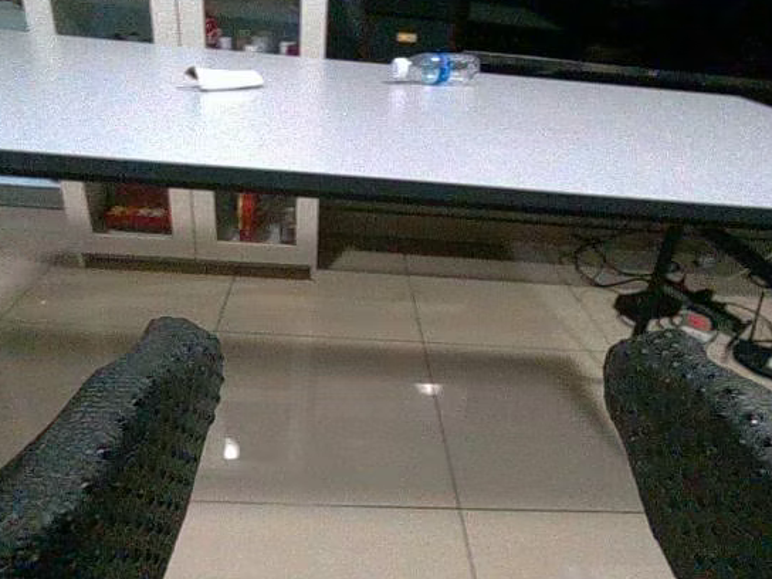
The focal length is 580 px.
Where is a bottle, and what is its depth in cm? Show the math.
Pixel: (427, 67)
Endpoints: (392, 68), (478, 68)
Apparent span = 478 − 392 = 86 px
True span ≈ 14.3 cm
Distance = focal length × true span / apparent span = 580 × 14.3 / 86 = 96.4 cm
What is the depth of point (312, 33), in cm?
139.9
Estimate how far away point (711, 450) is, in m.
0.074
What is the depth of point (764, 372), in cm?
143.3
